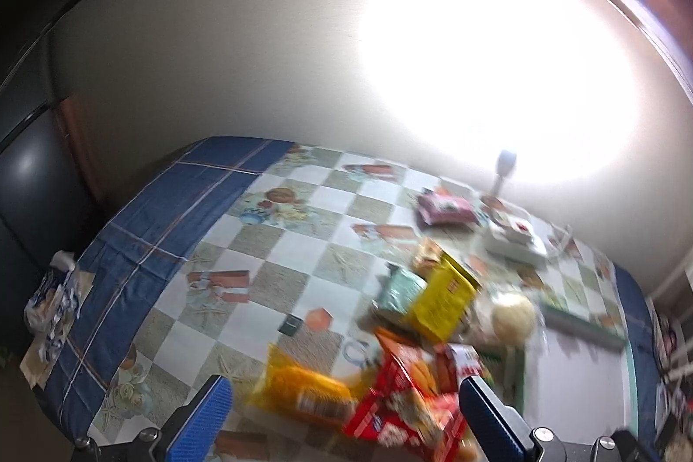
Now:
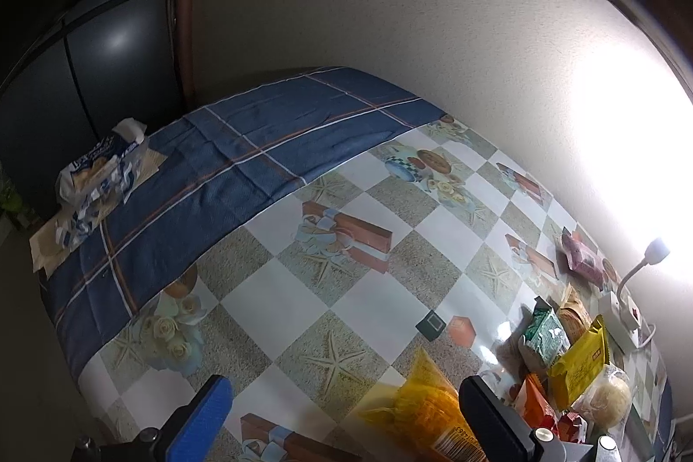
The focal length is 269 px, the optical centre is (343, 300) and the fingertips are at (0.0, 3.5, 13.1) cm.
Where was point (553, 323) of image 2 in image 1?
[405, 279]
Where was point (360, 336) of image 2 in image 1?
[240, 351]
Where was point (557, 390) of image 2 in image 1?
[422, 332]
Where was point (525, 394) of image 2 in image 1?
[379, 347]
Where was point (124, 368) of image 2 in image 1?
[110, 426]
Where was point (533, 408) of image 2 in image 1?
[390, 356]
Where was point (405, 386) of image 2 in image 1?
[267, 373]
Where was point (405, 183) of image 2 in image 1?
[255, 226]
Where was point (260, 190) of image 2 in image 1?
[158, 277]
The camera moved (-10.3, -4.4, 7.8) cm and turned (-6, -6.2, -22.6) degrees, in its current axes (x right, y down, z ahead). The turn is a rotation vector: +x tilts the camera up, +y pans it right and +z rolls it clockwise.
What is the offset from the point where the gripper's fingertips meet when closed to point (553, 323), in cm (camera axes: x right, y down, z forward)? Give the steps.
In image 1: (405, 279)
Lens distortion: too large to triangulate
Estimated depth ≈ 21.3 cm
Right of the camera ≈ 21.4 cm
Down from the camera ≈ 2.4 cm
From the fingertips = (right, down, depth) - fingertips = (21.4, 2.4, 21.3) - (0.0, 3.5, 13.1) = (21.4, -1.1, 8.2) cm
If I closed now, would that point be between the fingertips? no
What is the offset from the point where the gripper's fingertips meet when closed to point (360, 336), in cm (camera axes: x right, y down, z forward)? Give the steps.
In image 1: (240, 351)
Lens distortion: too large to triangulate
Estimated depth ≈ 21.1 cm
Right of the camera = (x - centre x) · depth / focal length = (360 - 343) · 21.1 / 269 = 1.3 cm
Down from the camera = (y - centre y) · depth / focal length = (336 - 300) · 21.1 / 269 = 2.8 cm
From the fingertips = (right, down, depth) - fingertips = (1.3, 2.8, 21.1) - (0.0, 3.5, 13.1) = (1.3, -0.7, 8.0) cm
If I closed now, would that point be between the fingertips? no
